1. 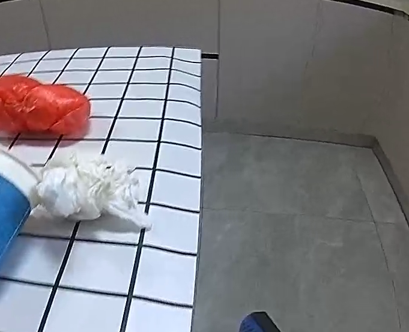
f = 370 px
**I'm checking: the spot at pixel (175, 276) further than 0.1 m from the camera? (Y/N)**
Y

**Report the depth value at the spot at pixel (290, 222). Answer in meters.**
About 1.44 m

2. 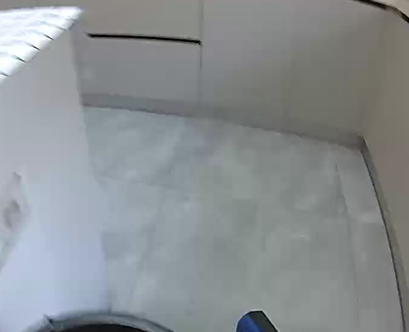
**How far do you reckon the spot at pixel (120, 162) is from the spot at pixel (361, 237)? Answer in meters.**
About 1.06 m

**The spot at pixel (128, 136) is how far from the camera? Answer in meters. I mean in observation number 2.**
About 1.72 m

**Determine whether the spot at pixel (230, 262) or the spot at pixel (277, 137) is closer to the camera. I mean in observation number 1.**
The spot at pixel (230, 262)

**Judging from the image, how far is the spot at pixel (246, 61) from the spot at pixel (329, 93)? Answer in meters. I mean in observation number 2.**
About 0.43 m

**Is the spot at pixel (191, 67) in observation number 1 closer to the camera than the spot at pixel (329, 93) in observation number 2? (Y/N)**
Y

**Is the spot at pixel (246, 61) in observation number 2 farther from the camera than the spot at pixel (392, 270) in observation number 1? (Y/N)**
Y

